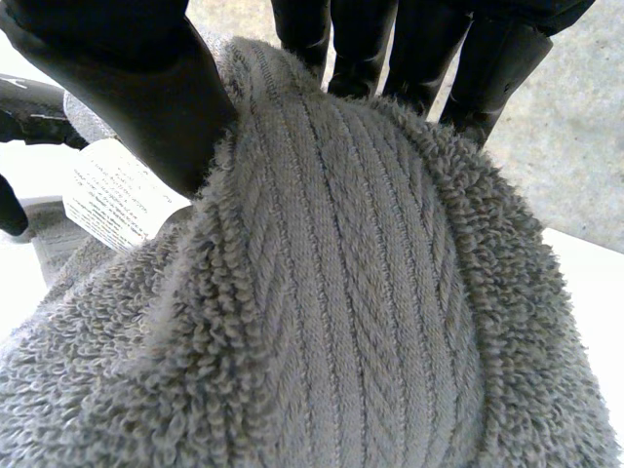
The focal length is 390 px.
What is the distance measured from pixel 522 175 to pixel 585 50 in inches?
7.30

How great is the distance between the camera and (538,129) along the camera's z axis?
57.4cm

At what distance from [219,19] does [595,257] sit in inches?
32.28

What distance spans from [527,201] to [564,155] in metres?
0.084

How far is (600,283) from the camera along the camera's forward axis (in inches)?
18.93

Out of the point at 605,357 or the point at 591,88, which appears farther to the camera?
the point at 591,88

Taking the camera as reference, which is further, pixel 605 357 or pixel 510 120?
pixel 510 120

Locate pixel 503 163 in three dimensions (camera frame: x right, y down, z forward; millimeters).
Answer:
(314, -109, 615)

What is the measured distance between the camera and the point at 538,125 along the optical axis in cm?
57.3

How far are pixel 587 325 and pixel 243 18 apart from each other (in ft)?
2.583

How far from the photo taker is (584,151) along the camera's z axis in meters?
0.553

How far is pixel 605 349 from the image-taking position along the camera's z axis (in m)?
0.380

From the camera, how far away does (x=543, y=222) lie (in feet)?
1.998

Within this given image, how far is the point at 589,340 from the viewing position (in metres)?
0.388

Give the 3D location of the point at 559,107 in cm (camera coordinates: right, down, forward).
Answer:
(36.4, -17.9, 55.3)

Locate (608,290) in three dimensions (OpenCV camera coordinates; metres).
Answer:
(0.371, 0.073, 0.470)

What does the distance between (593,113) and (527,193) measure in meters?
0.138

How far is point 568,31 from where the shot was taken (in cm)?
52.0

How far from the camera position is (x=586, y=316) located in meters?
0.418

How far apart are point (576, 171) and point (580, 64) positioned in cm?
14.8
